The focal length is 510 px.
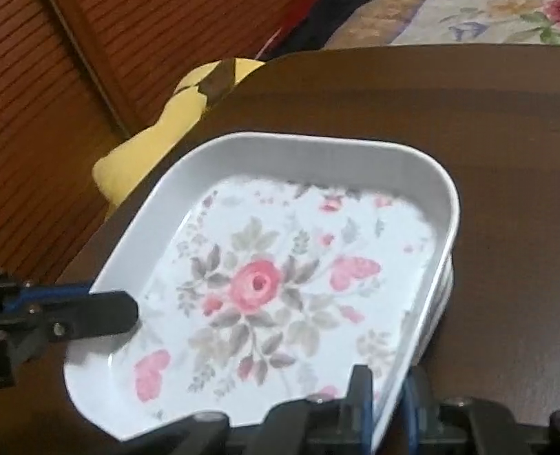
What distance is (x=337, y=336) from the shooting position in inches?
6.51

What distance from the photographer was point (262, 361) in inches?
6.83

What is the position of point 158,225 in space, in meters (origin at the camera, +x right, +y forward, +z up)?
(-0.054, 0.222, 0.002)

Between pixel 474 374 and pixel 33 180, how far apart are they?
0.835m

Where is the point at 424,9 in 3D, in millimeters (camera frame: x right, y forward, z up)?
(320, 1100, 525)

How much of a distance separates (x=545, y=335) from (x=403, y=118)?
0.202 metres

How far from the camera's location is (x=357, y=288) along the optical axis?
0.175 metres

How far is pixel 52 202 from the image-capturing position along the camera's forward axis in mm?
863

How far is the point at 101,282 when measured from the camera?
0.205 metres

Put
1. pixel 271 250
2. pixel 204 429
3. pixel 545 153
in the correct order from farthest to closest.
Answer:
pixel 545 153
pixel 271 250
pixel 204 429

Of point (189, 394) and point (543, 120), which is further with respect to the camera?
point (543, 120)

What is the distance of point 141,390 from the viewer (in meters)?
0.188

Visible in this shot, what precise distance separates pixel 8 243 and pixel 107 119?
291 mm

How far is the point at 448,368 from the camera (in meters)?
0.197

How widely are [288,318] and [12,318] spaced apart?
111 mm

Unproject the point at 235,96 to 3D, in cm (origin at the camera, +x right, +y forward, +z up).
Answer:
(-4.7, 49.9, 13.0)

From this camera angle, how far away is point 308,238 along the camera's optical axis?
0.196 meters

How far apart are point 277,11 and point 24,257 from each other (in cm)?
79.8

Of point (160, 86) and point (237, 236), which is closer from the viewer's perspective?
point (237, 236)

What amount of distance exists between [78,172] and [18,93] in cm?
18.9

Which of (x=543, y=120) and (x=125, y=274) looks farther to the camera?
(x=543, y=120)

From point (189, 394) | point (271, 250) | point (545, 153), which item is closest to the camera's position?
point (189, 394)

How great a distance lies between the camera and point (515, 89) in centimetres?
31.9
